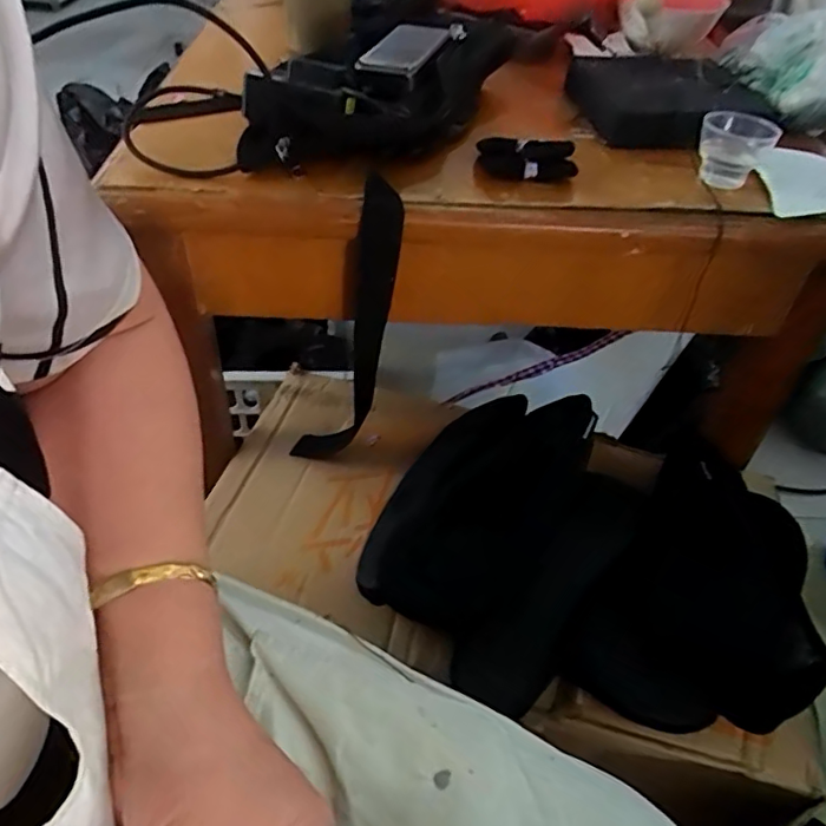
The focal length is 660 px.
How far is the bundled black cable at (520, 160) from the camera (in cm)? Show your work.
Edge pixels: (476, 159), (576, 164)
Real size ~ 7.7 cm
Apparent size = sqrt((576 - 476)**2 + (164 - 159)**2) = 100 px
Depth = focal length * real size / apparent size = 660 * 7.7 / 100 = 50.8 cm
